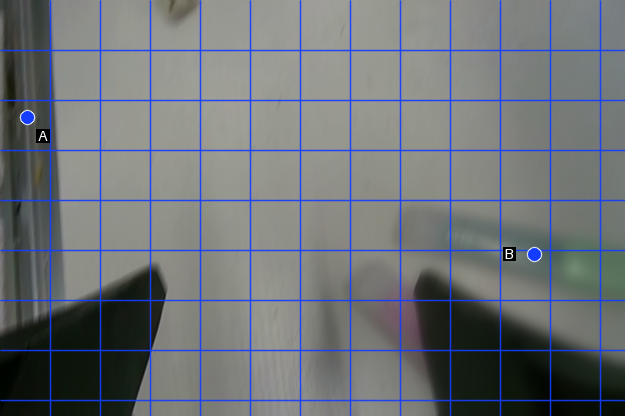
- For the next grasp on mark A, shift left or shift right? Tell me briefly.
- I'm going with left.
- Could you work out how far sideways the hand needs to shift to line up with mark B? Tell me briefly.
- 113 mm to the right, more or less.
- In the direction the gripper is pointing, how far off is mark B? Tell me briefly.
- I'd say 49 mm.
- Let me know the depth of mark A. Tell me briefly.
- Approximately 332 mm.
